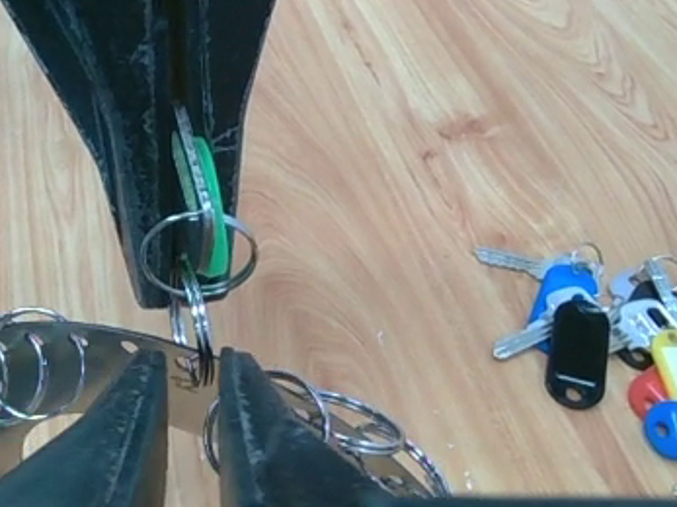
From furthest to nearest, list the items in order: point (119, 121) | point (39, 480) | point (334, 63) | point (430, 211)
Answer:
point (334, 63) → point (430, 211) → point (119, 121) → point (39, 480)

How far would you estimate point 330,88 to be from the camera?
0.449 metres

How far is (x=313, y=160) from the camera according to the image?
16.11 inches

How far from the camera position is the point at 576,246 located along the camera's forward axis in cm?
39.6

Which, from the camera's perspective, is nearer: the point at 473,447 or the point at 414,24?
the point at 473,447

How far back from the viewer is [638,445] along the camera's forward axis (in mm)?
329

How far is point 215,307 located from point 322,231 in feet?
0.217

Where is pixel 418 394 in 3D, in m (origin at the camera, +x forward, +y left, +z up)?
(0.328, -0.029, -0.054)

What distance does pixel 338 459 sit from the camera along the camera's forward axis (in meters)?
0.095

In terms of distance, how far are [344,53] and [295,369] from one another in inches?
8.45

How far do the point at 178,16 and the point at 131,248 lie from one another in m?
0.041

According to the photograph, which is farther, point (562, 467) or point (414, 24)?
point (414, 24)

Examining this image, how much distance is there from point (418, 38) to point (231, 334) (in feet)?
0.785

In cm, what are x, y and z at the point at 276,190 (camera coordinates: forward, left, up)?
(39.1, 3.0, 2.9)

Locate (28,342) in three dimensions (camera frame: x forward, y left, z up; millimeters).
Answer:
(160, 62, -18)

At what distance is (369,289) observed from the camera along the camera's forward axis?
0.359 metres

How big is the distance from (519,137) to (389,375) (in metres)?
0.169

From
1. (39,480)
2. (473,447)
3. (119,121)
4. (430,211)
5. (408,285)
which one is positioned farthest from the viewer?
(430,211)

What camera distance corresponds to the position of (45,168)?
37.7 cm

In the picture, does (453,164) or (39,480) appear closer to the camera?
(39,480)

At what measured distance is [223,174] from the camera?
0.133 meters

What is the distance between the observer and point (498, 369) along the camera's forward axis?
1.125 feet

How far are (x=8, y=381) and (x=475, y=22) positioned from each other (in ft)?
1.349
